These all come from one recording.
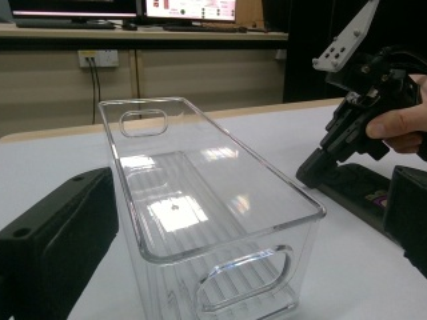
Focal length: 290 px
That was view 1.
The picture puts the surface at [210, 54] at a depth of 171.0 cm.
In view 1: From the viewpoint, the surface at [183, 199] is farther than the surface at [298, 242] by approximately 13.9 cm.
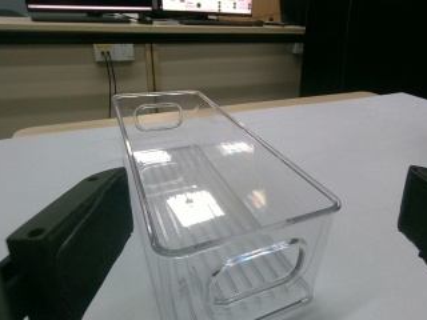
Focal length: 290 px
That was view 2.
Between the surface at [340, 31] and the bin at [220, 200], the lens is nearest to the bin at [220, 200].
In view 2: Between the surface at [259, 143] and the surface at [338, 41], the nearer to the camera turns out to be the surface at [259, 143].
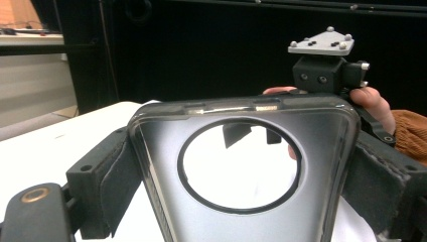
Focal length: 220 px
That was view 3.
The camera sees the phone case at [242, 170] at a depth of 8.6 cm.
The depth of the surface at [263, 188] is 8.8 cm.
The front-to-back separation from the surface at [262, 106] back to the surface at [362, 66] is 12.3 cm.
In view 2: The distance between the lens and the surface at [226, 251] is 13.0 cm.
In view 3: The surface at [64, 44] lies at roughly 113.0 cm from the camera.
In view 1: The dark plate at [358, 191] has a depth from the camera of 29.3 cm.
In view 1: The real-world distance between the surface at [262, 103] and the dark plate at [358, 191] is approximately 183.6 cm.
